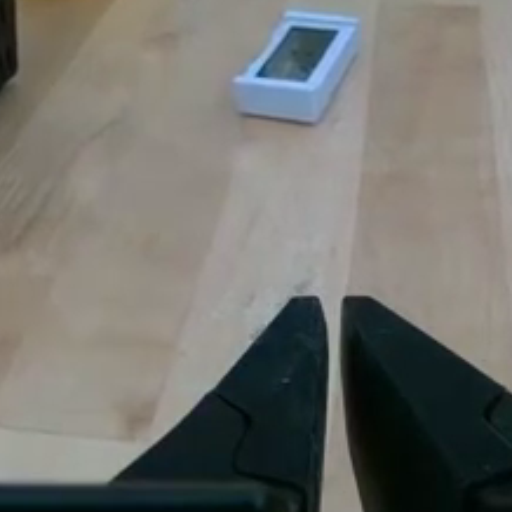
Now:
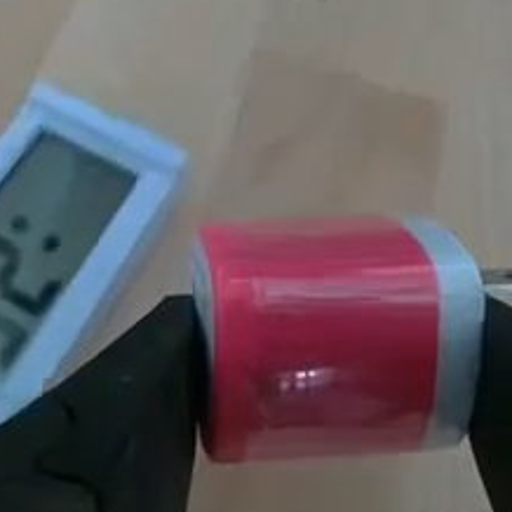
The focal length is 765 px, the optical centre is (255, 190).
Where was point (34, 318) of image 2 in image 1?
[310, 71]
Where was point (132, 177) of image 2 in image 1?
[335, 31]
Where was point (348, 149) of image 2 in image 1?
[435, 26]
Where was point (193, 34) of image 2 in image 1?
[346, 6]
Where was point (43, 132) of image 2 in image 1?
[293, 27]
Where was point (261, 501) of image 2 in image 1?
[427, 125]
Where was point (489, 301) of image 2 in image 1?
on the gripper
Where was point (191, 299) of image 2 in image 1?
on the gripper
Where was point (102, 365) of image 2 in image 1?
on the gripper
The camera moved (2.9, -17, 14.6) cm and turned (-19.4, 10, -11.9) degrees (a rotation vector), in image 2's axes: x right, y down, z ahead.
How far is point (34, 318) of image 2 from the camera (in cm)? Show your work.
Same point in image 1: (310, 71)
Lens distortion: small
With the camera's turn undone = (310, 71) rotated by (19.4, -10, 11.9) degrees = (230, -218)
Parallax in y = -218 - 318 = -536 px
Pixels from centre = -218 - 190 = -408 px
Depth = (focal length × move down - pixels from centre × move ahead) / parallax = (765 × (-17) - (-408) × 14.6) / (-536) = (-13005 - (-5956.8)) / (-536) = -7048.2 / (-536) = 13.1 cm
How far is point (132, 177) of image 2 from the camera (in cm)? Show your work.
Same point in image 1: (335, 31)
Lens distortion: small
With the camera's turn undone = (335, 31) rotated by (19.4, -10, 11.9) degrees = (267, -259)
Parallax in y = -259 - 177 = -436 px
Pixels from centre = -259 - 190 = -449 px
Depth = (focal length × move down - pixels from centre × move ahead) / parallax = (765 × (-17) - (-449) × 14.6) / (-436) = (-13005 - (-6555.4)) / (-436) = -6449.6 / (-436) = 14.8 cm
